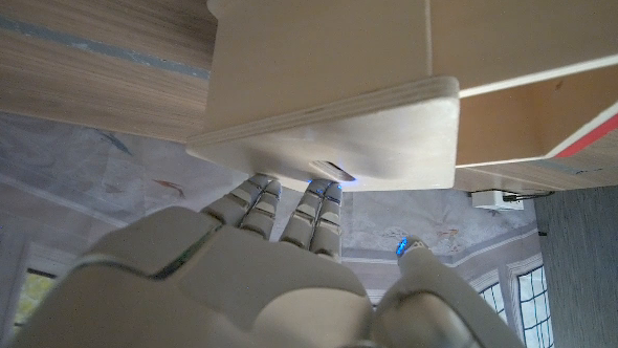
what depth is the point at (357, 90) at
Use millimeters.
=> 72 mm.
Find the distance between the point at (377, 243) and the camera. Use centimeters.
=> 56.7 cm.
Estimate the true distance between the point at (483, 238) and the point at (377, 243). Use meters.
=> 0.393 m.
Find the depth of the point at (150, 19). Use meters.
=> 0.166 m.
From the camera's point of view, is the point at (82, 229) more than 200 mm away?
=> Yes.
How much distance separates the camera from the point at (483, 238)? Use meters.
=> 0.715 m.
